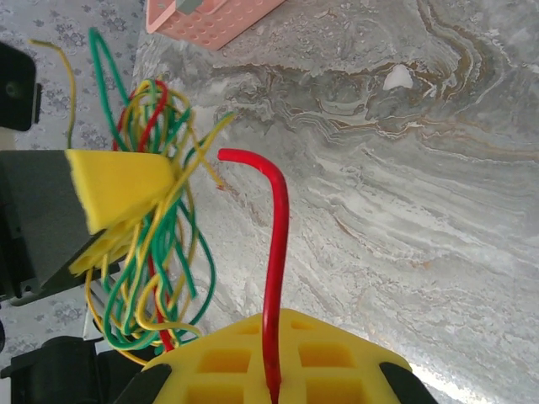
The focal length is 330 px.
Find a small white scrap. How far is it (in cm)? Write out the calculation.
Location: (399, 77)
Edges: (385, 78), (410, 75)
Apparent span = sqrt((410 - 385)^2 + (78 - 75)^2) = 25 px
Actual span ≈ 1.7 cm
Distance from the camera = focal length * actual span / apparent span = 330 * 1.7 / 25 = 22.4 cm
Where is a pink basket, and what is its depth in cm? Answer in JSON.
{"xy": [217, 21], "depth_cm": 33.7}
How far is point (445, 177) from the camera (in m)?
0.200
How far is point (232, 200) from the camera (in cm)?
34.9
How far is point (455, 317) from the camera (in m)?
0.188
